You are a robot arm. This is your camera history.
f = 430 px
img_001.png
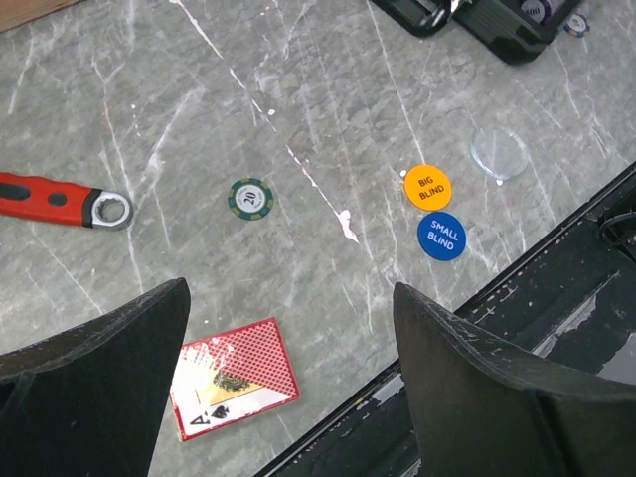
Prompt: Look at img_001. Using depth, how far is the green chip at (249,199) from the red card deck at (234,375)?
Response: Roughly 15.2 centimeters.

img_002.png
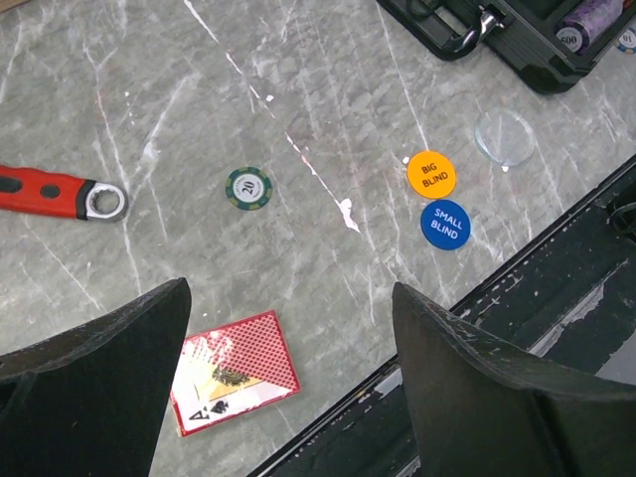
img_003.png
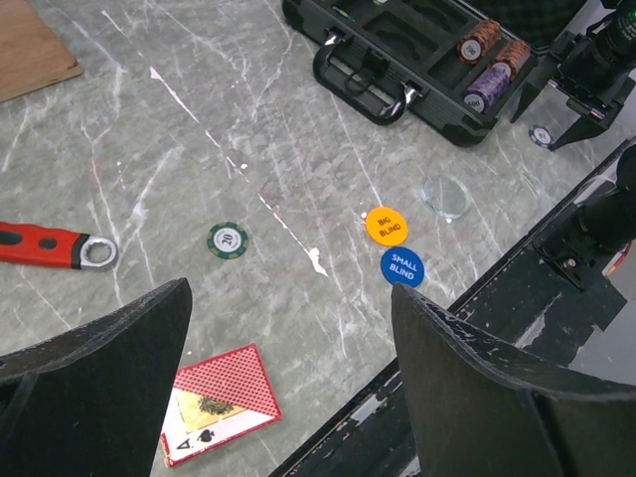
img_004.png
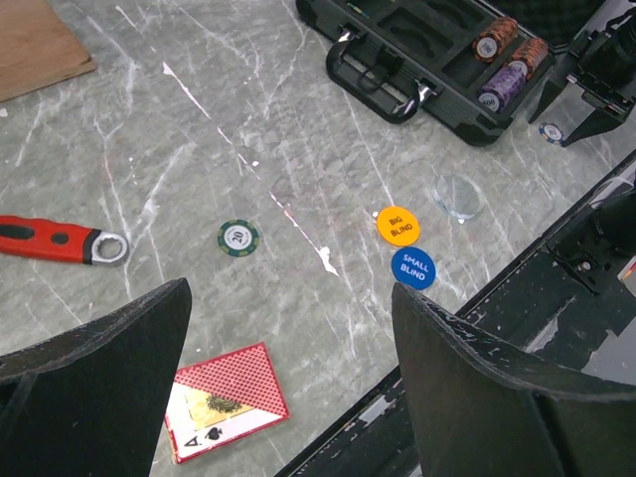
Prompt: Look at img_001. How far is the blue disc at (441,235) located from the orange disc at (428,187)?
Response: Estimated: 5.0 centimeters.

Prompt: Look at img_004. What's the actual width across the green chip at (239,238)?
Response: Probably around 4.1 centimeters.

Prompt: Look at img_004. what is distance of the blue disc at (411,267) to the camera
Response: The depth is 44.9 centimeters.

